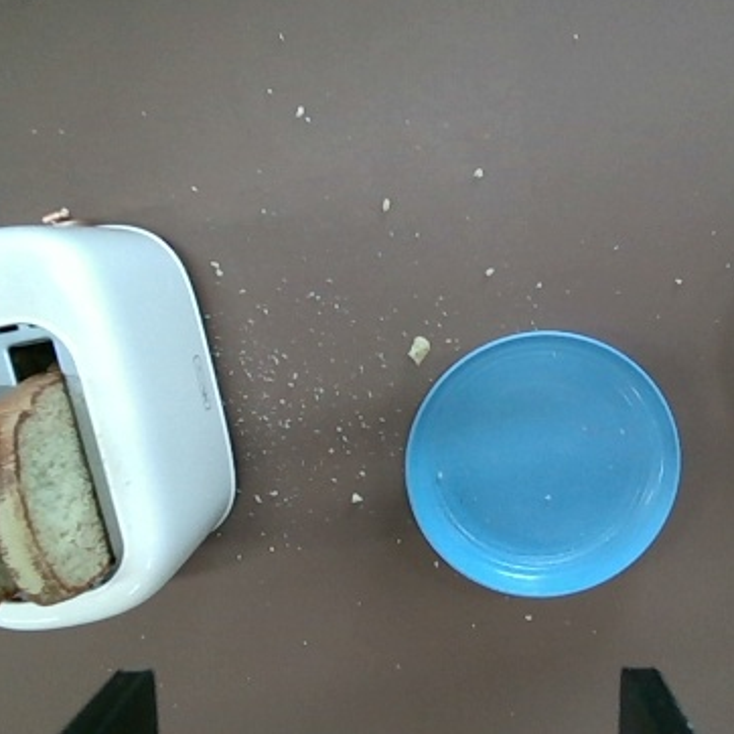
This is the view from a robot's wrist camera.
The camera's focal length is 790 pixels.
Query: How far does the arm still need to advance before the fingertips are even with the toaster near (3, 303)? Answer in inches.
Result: 10
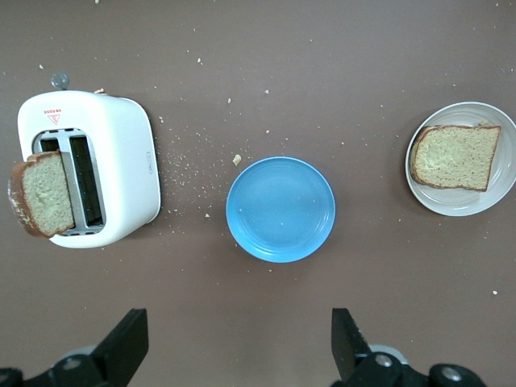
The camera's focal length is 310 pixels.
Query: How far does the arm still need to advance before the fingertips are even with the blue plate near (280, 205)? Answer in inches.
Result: 17
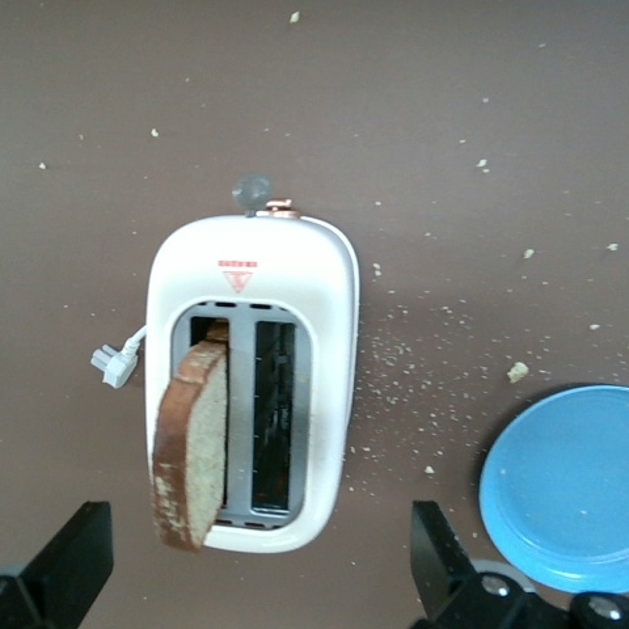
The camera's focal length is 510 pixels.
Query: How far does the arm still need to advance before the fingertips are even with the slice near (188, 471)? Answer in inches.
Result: 4
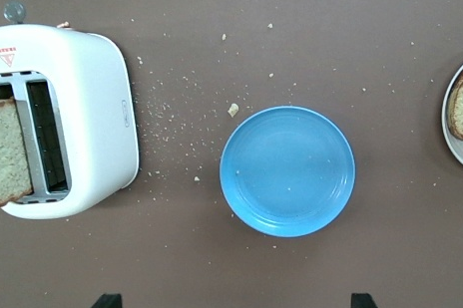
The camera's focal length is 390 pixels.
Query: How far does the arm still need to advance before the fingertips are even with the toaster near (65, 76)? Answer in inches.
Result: 11
